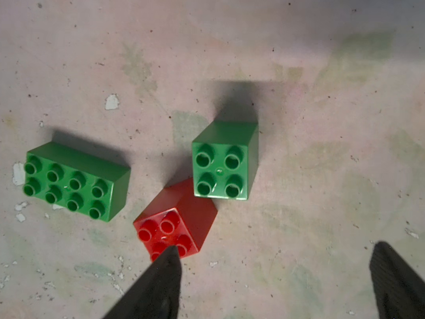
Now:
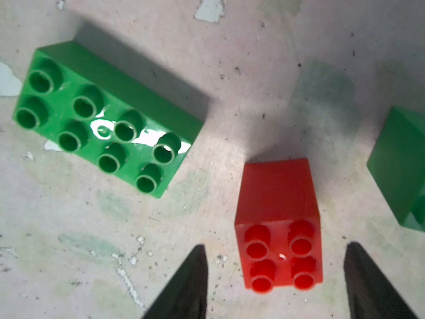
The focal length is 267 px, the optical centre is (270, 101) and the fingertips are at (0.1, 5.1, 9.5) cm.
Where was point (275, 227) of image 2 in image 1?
[156, 218]
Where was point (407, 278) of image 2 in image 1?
[313, 250]
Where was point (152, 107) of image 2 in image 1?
[90, 166]
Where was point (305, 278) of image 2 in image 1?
[180, 248]
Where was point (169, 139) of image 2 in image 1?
[100, 182]
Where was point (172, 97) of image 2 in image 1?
[108, 158]
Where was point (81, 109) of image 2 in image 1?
[51, 177]
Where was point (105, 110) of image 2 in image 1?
[65, 175]
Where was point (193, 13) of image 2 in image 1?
[104, 107]
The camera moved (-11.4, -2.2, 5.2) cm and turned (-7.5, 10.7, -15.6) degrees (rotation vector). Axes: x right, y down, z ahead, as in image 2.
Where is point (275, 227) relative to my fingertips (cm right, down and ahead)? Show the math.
In image 1: (156, 218)
Lens distortion: small
Without the rotation = (156, 218) rotated by (7.5, -10.7, 15.6) degrees = (72, 146)
Shift in x = 72 - 275 = -203 px
Pixels from centre = 72 - 270 = -198 px
Depth = (focal length * move right - pixels from centre * move ahead) / shift = (267 * (-11.4) - (-198) * 5.2) / (-203) = (-3043.8 - (-1029.6)) / (-203) = -2014.2 / (-203) = 9.9 cm
Right of the camera ~ 0.2 cm
Down from the camera ~ 4.3 cm
From the fingertips = (right, down, depth) - fingertips = (0.2, 4.3, 9.9) - (0.1, 5.1, 9.5) = (0.1, -0.8, 0.4) cm
Between the fingers? maybe
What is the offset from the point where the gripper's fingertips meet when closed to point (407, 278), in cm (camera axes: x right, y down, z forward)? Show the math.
In image 1: (313, 250)
Lens distortion: small
Without the rotation = (313, 250) rotated by (7.5, -10.7, 15.6) degrees = (228, 207)
Shift in x = 228 - 407 = -179 px
Pixels from centre = 228 - 270 = -42 px
Depth = (focal length * move right - pixels from centre * move ahead) / shift = (267 * (-11.4) - (-42) * 5.2) / (-179) = (-3043.8 - (-218.4)) / (-179) = -2825.4 / (-179) = 15.8 cm
Right of the camera ~ 8.1 cm
Down from the camera ~ 9.8 cm
From the fingertips = (right, down, depth) - fingertips = (8.1, 9.8, 15.8) - (0.1, 5.1, 9.5) = (8.0, 4.7, 6.3) cm
Between the fingers? no
